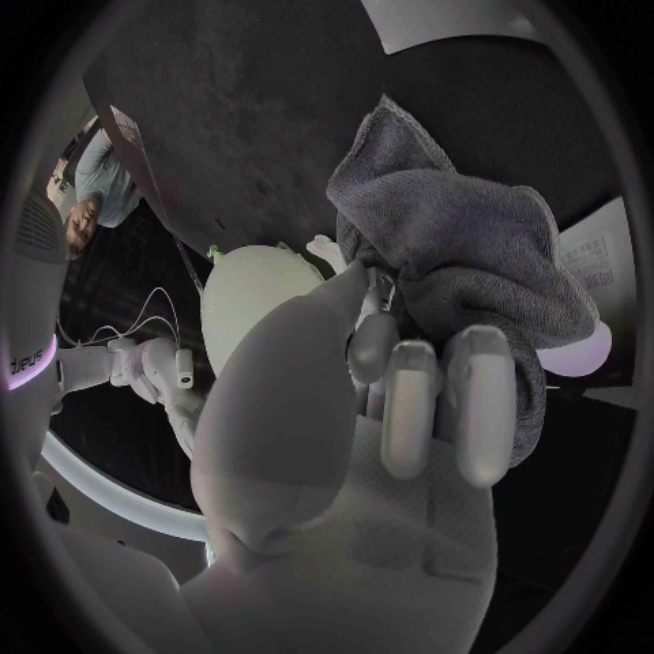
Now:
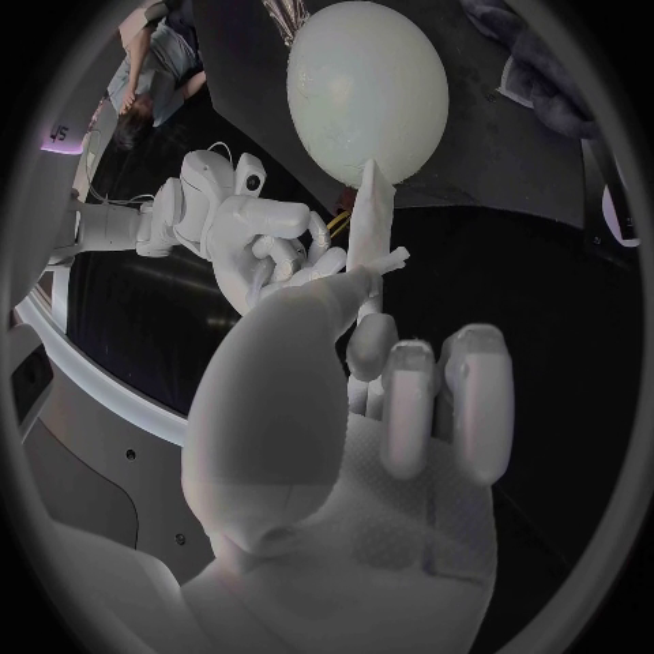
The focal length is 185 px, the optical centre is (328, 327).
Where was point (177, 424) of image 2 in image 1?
[162, 512]
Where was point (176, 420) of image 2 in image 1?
[161, 508]
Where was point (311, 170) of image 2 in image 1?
hidden
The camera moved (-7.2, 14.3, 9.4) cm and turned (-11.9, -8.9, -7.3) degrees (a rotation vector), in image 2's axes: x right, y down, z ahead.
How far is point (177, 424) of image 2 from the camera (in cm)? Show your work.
Match in image 1: (162, 512)
Lens distortion: too large to triangulate
Estimated depth ≈ 89.9 cm
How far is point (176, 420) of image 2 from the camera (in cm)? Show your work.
Match in image 1: (161, 508)
Lens distortion: too large to triangulate
Estimated depth ≈ 90.0 cm
